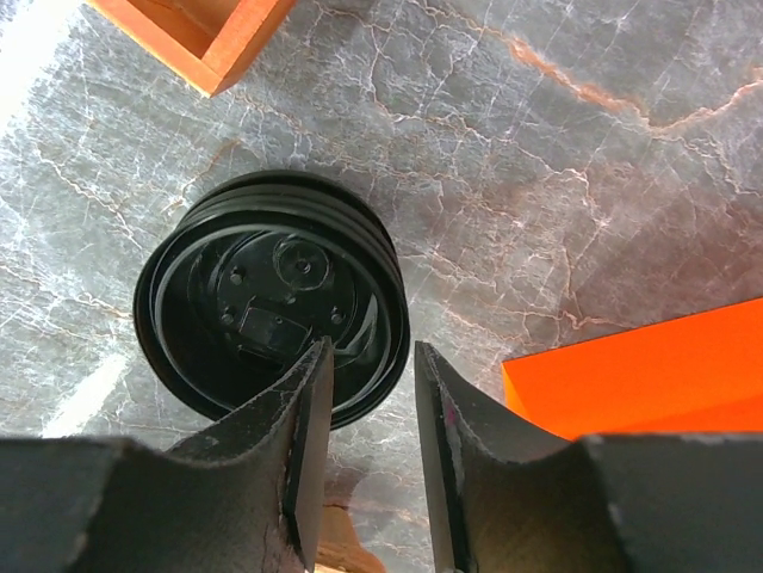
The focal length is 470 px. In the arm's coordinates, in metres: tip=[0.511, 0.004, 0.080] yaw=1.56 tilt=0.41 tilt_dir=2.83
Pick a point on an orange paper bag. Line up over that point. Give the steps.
Orange paper bag: at (644, 371)
Where the gripper would land: (368, 331)
Offset right in the image: about 0.128 m
Offset up in the image: about -0.046 m
Image right, in the arm's axes = (cos(yaw), sin(yaw)) = (cos(1.56), sin(1.56)) = (0.011, 1.000)
Image up, in the arm's axes = (-sin(yaw), cos(yaw)) = (-1.000, 0.011)
Move = offset right * image right + offset up * image up = 0.128 * (0.011, 1.000) + (-0.046) * (-1.000, 0.011) = (0.047, 0.127) m
Target = tip + move = (0.511, 0.004) + (0.047, 0.127) = (0.558, 0.131) m
Distance to move = sqrt(0.047^2 + 0.127^2) = 0.135 m
Lined up to begin with (within 0.02 m)? 0.135 >= 0.02, so no
